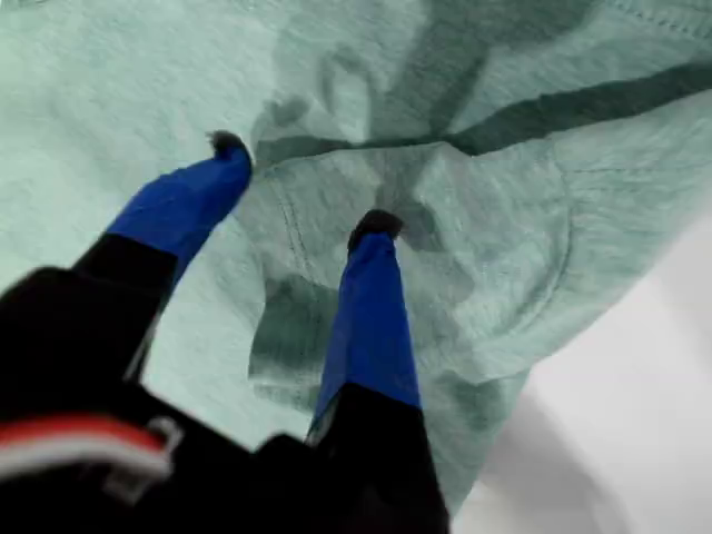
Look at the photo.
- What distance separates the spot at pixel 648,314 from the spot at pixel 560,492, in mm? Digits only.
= 82
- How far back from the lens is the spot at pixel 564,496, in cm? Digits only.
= 21.4
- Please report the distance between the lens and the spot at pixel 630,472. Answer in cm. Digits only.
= 20.3
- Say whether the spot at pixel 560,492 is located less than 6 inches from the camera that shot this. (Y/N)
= N
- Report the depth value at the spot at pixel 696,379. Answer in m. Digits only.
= 0.182
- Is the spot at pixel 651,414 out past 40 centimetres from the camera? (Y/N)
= N
